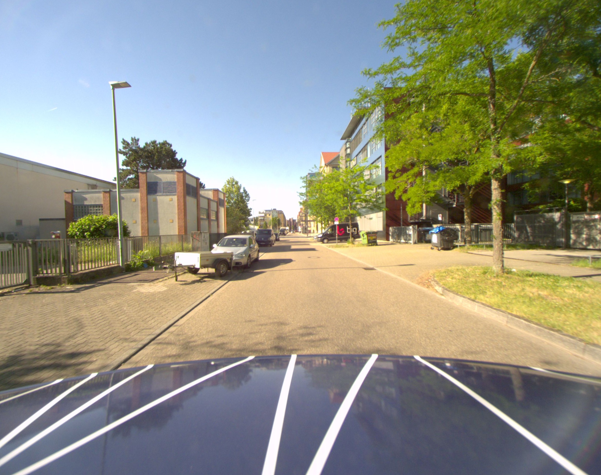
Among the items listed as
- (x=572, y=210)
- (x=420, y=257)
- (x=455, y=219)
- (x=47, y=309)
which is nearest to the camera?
(x=47, y=309)

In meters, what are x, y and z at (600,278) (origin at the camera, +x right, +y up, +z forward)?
(8.92, -1.20, 7.38)

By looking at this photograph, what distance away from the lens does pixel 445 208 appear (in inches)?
1008

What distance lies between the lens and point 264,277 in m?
8.96

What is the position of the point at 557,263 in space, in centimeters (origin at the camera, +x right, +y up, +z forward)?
(1070, -107, 1025)

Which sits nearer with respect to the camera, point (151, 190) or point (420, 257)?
point (420, 257)

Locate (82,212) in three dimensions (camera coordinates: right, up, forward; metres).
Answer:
(-16.15, 1.87, 17.23)

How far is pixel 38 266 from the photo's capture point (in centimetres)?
674

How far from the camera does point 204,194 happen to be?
25.7m

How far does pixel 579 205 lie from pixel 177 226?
2781 centimetres

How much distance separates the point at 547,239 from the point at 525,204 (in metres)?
25.9

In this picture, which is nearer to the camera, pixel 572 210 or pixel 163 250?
pixel 163 250

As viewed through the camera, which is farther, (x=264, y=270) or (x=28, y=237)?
(x=28, y=237)

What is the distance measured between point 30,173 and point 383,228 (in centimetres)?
3479

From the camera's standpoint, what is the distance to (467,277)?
7.37 m

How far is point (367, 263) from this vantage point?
1236 centimetres

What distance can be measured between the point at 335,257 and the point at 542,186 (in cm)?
1615

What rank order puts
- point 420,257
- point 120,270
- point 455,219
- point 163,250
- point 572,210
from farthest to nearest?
point 455,219 → point 572,210 → point 420,257 → point 163,250 → point 120,270

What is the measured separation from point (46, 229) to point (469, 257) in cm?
3126

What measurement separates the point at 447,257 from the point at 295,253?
9.67 metres

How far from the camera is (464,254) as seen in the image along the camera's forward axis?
14.1 meters

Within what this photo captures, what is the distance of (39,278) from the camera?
6738 millimetres

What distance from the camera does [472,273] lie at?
322 inches
